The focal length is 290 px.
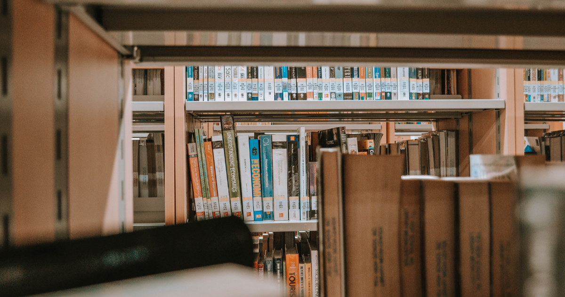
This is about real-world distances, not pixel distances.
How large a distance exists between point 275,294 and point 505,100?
1.34 metres

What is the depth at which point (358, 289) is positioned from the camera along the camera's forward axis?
429 millimetres

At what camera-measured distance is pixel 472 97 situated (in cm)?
137

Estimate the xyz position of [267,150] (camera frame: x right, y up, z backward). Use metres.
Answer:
(-0.06, -0.01, -1.20)

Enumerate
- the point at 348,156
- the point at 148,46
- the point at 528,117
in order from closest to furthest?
the point at 348,156 → the point at 148,46 → the point at 528,117

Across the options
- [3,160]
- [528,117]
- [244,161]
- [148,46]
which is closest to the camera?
[3,160]

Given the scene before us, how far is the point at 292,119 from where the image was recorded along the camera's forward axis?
1.70 meters

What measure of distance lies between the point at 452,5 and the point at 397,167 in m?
0.23

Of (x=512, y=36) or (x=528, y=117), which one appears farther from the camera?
(x=528, y=117)

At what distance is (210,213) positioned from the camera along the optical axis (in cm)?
119

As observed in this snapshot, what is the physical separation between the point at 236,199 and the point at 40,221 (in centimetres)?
86

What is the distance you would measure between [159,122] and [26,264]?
1.50 metres

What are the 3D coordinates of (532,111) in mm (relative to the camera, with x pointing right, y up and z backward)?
(1207, 176, -1399)

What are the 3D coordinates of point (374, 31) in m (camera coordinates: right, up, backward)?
(0.14, 0.17, -0.43)

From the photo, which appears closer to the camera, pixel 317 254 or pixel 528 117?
pixel 317 254

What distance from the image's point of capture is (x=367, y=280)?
0.43 metres

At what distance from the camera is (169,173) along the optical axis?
1.14m

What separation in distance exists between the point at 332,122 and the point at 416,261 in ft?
4.65

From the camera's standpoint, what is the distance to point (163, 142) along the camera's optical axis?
142cm

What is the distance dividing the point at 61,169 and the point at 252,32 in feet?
1.04

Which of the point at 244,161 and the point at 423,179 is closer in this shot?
the point at 423,179

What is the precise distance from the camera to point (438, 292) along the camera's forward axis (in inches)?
17.1

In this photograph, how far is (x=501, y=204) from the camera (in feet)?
1.36
